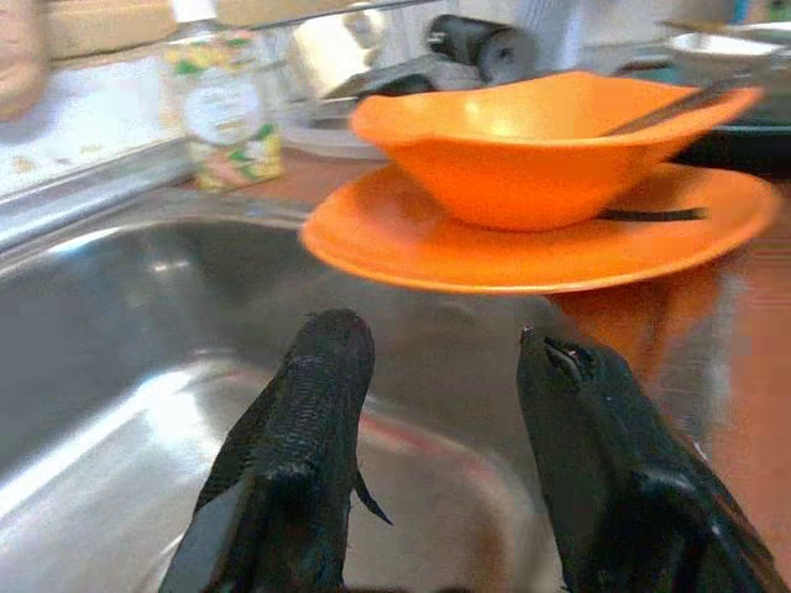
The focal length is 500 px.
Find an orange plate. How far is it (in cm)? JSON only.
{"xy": [380, 229], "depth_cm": 26.8}
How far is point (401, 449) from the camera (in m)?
0.36
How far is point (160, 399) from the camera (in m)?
0.42
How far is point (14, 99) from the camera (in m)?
0.38
